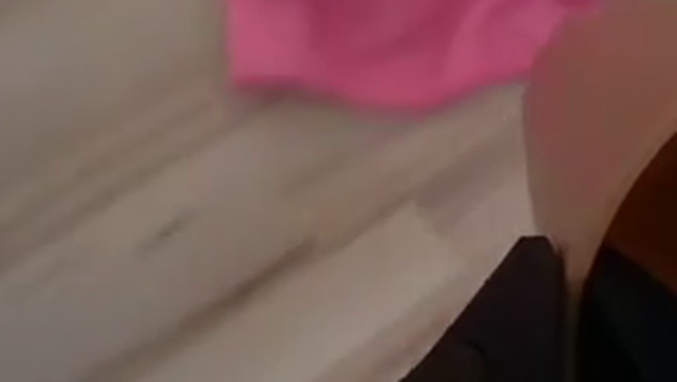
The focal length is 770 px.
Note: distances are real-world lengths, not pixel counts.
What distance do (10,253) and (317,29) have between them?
0.157 meters

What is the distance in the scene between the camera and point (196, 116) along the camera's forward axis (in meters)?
0.358

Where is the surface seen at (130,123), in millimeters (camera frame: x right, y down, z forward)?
(-88, -30, 355)

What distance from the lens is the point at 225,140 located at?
0.358m

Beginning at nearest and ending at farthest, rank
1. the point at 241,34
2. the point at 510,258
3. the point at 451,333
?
the point at 451,333
the point at 510,258
the point at 241,34

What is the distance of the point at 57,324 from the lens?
350 millimetres

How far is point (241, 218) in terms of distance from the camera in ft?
1.174

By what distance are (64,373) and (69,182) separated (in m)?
0.080

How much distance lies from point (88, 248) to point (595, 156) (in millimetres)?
289

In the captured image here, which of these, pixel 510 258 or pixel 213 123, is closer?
pixel 510 258

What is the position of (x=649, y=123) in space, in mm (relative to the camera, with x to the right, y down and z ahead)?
(37, -8, 86)

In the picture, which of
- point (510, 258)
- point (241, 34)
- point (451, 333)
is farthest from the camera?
point (241, 34)

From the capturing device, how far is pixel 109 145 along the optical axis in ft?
1.162

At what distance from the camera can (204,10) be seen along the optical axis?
359mm

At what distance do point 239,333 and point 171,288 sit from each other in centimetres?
3.5

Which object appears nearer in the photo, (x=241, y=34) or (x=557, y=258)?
(x=557, y=258)

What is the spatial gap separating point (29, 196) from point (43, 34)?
0.069 meters

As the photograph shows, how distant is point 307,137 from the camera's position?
36.1 cm

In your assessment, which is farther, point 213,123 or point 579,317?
point 213,123

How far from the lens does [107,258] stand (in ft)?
1.157

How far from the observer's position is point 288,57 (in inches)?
13.36

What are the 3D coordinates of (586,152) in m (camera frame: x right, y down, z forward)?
(0.036, -0.006, 0.107)

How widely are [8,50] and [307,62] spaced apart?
4.90 inches
